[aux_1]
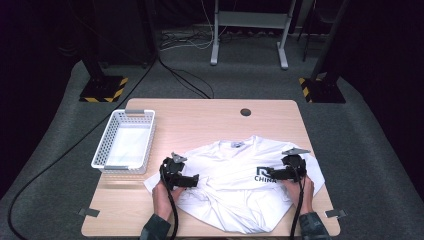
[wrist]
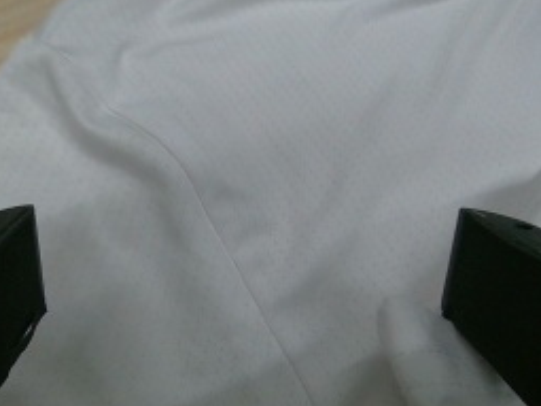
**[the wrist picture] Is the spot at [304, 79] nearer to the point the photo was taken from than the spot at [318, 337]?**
nope

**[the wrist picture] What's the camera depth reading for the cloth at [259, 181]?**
5.4 inches or so.

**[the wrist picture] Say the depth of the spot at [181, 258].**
It's about 5.0 inches away.

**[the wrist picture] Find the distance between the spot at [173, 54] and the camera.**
Roughly 5.7 inches from the viewpoint.

